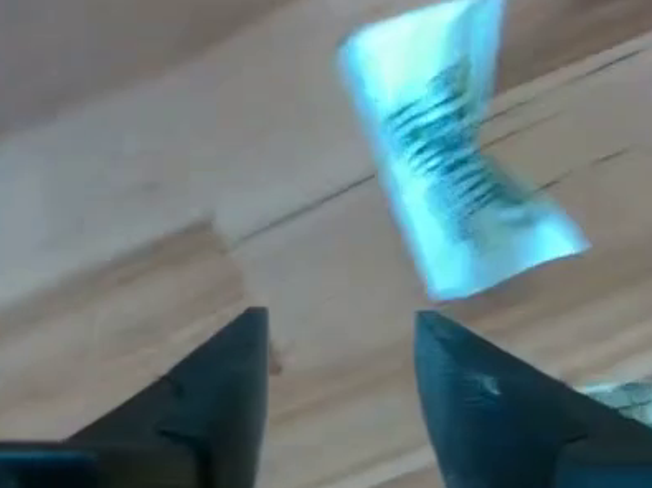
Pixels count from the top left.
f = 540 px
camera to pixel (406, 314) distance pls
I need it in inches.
5.2 in.
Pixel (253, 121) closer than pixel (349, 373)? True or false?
True.
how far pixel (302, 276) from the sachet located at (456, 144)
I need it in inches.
1.8 in.
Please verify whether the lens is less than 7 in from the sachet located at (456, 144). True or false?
True.
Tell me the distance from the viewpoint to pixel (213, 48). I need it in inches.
4.2 in.
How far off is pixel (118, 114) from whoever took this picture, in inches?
4.2 in.
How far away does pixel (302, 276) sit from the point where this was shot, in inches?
4.9 in.
